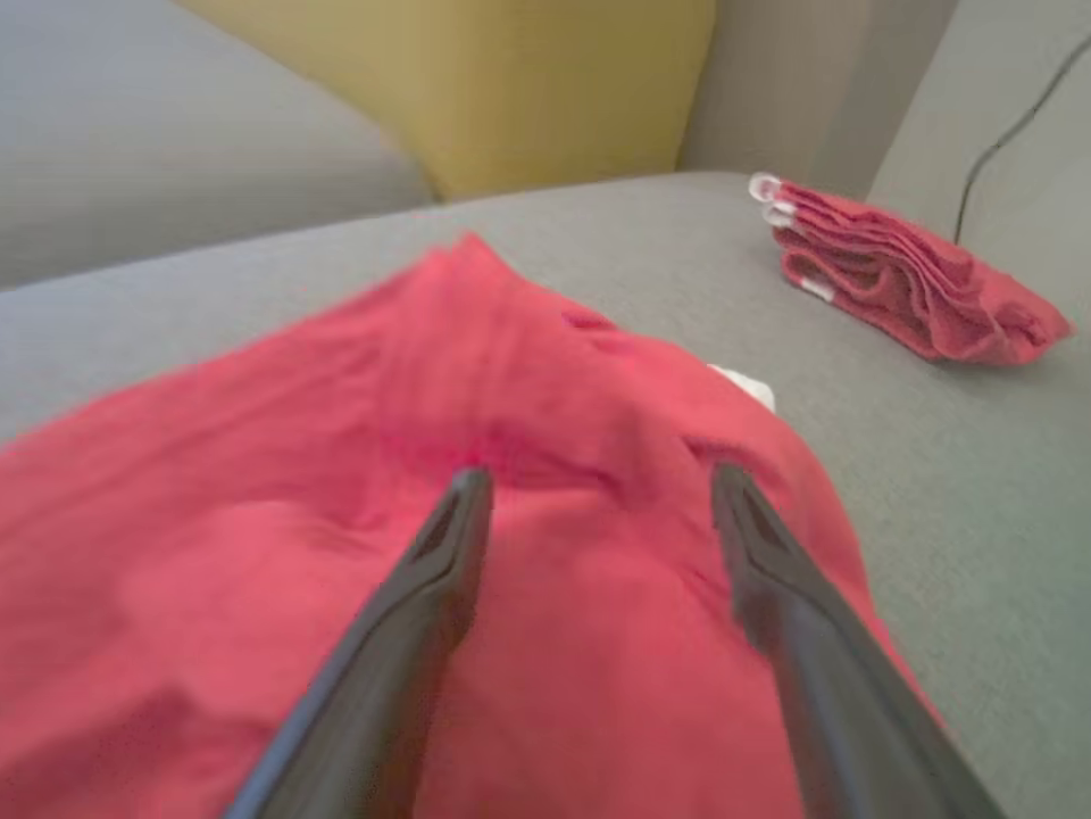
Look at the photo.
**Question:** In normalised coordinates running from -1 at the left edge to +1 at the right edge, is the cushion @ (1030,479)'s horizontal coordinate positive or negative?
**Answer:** positive

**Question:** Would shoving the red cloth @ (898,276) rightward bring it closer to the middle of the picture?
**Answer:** no

